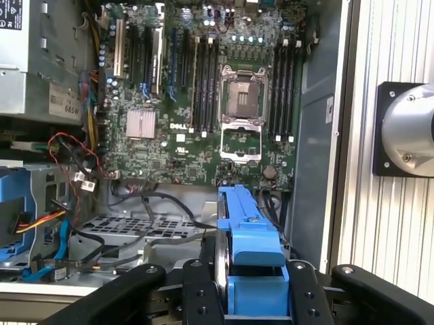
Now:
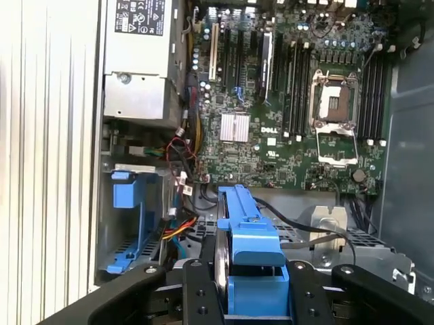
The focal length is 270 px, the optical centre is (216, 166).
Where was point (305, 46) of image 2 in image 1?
[209, 41]
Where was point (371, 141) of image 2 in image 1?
[278, 137]
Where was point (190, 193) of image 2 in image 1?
[91, 189]
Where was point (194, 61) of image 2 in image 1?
[101, 58]
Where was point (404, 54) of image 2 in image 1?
[309, 49]
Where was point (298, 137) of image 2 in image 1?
[204, 133]
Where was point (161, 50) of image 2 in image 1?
[20, 44]
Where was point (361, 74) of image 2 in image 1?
[271, 70]
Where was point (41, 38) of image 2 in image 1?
out of view
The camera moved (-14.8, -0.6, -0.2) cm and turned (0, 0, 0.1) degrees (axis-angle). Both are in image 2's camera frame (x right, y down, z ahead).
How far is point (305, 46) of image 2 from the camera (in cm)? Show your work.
Match in image 1: (209, 41)
Lens distortion: small
Without the rotation = (209, 41) rotated by (0, 0, -0.1) degrees = (209, 41)
Shift in x = 209 − 305 = -96 px
Pixels from centre = 209 − 216 = -7 px
Depth = (focal length × move right − pixels from centre × move ahead) ÷ shift = (270 × (-14.8) − (-7) × (-0.2)) ÷ (-96) = (-3996 − 1.4) ÷ (-96) = -3997.4 ÷ (-96) = 41.6 cm
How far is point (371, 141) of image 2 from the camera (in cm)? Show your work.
Match in image 1: (278, 137)
Lens distortion: small
Without the rotation = (278, 137) rotated by (0, 0, -0.1) degrees = (278, 137)
Shift in x = 278 − 371 = -93 px
Pixels from centre = 278 − 216 = 62 px
Depth = (focal length × move right − pixels from centre × move ahead) ÷ shift = (270 × (-14.8) − 62 × (-0.2)) ÷ (-93) = (-3996 − (-12.4)) ÷ (-93) = -3983.6 ÷ (-93) = 42.8 cm
